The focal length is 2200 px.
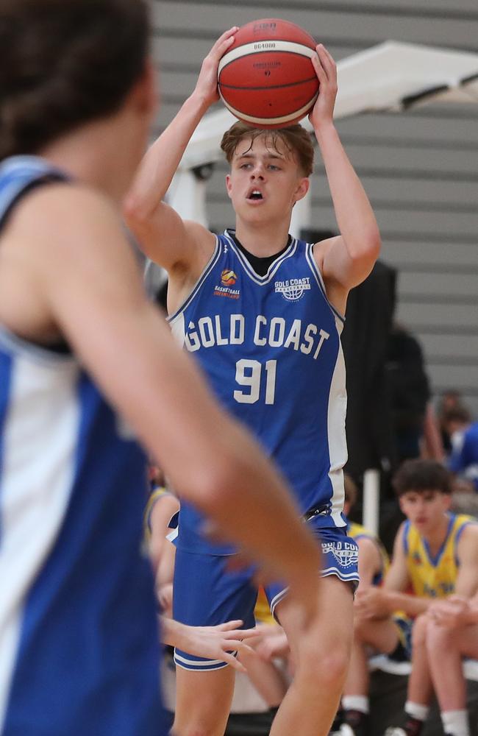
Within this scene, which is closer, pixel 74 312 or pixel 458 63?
pixel 74 312

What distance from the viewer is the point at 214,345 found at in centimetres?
786

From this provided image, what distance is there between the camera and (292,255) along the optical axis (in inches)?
321

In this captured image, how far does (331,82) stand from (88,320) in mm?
5283

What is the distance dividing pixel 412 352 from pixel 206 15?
7.83 metres

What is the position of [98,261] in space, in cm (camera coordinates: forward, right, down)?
(276, -18, -13)

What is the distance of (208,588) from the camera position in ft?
24.9

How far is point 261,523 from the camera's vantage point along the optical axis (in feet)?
9.33

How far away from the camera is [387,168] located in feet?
82.9

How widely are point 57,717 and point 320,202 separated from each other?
21.7 meters

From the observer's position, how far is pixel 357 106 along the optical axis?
1463 cm

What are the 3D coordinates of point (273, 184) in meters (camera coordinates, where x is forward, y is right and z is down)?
(8.09, 0.13, -0.68)

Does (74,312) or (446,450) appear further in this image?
(446,450)

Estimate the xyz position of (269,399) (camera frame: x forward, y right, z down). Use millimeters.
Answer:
(7696, 107, 110)

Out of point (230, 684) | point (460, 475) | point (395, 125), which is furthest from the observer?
point (395, 125)

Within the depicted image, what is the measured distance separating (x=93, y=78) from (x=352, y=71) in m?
11.6

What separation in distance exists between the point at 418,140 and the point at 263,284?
57.9ft

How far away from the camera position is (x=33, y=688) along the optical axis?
3088mm

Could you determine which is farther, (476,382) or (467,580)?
(476,382)

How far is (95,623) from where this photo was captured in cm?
312

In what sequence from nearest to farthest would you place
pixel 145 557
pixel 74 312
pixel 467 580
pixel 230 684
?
pixel 74 312 → pixel 145 557 → pixel 230 684 → pixel 467 580

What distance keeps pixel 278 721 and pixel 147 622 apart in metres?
4.04

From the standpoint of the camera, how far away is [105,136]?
3045mm
